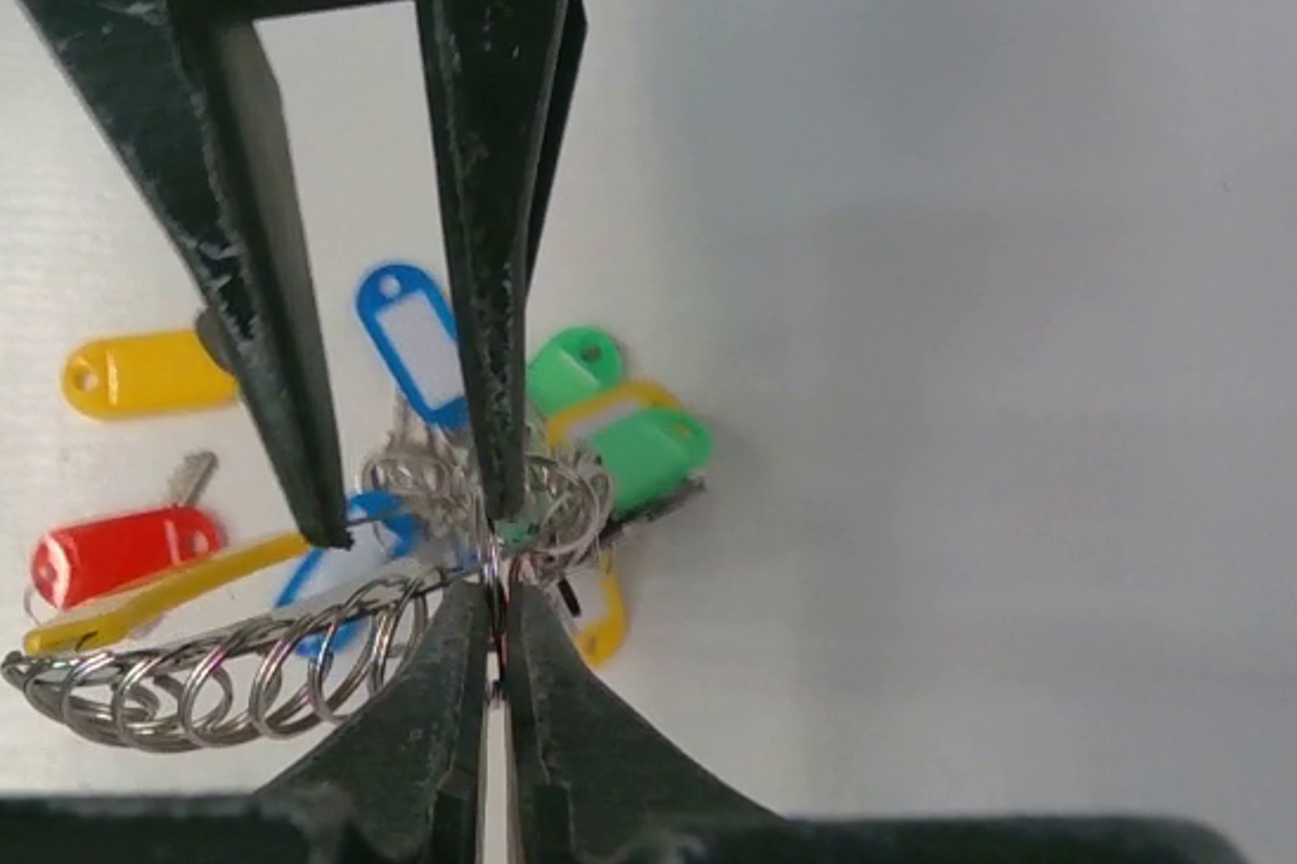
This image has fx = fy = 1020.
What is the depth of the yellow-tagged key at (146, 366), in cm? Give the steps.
Physical size: about 2.1 cm
Edges: (143, 335), (152, 413)
Size in pixels = sqrt((152 - 143)^2 + (413 - 335)^2) = 79 px
Distance = focal length * physical size / size in pixels = 1020 * 2.1 / 79 = 27.1 cm
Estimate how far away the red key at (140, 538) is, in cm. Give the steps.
Physical size: about 4.7 cm
Edges: (34, 579), (204, 514)
Size in pixels = sqrt((204 - 34)^2 + (579 - 514)^2) = 182 px
Distance = focal length * physical size / size in pixels = 1020 * 4.7 / 182 = 26.3 cm
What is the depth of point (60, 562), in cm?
26.4
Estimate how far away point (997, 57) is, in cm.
28.7
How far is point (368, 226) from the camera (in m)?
0.28
